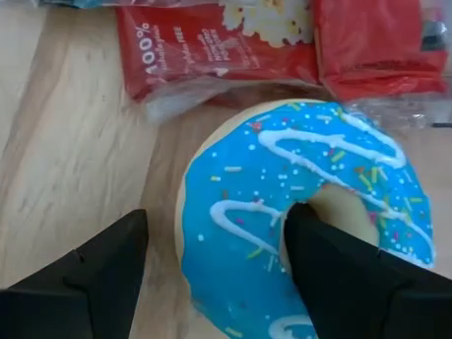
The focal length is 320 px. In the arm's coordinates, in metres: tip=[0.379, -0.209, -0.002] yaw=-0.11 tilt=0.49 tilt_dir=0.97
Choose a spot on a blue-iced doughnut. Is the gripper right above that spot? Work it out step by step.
Blue-iced doughnut: pixel (245, 186)
Going straight down, the gripper lands at: (213, 220)
Gap right in the image ≈ 0.000 m
Gap up in the image ≈ 0.012 m
Image right, in the arm's axes = (cos(yaw), sin(yaw)) = (cos(-0.11), sin(-0.11)) = (0.994, -0.110)
Image up, in the arm's axes = (-sin(yaw), cos(yaw)) = (0.110, 0.994)
Move = gap right × image right + gap up × image up = 0.000 × (0.994, -0.110) + 0.012 × (0.110, 0.994) = (0.001, 0.012) m
Target = tip + move = (0.379, -0.209) + (0.001, 0.012) = (0.380, -0.197) m
Distance to move = √(0.001² + 0.012²) = 0.012 m
Lined up (within 0.02 m)? 0.012 < 0.02, so yes
